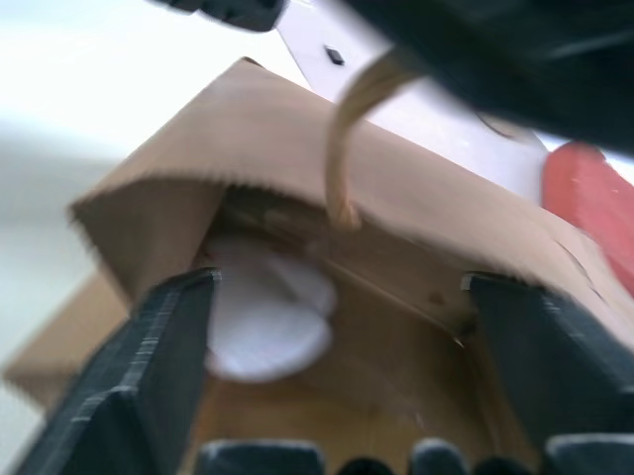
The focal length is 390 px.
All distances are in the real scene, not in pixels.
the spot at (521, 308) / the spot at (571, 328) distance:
0.4 inches
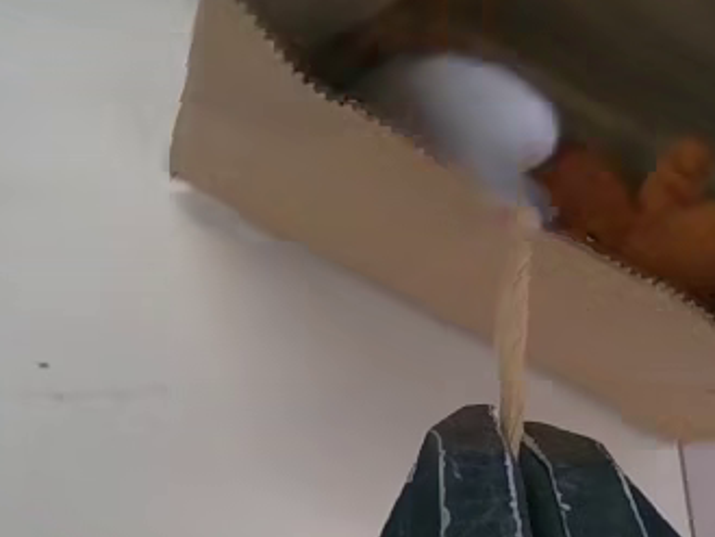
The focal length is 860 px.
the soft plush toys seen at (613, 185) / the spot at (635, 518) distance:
10.1 inches
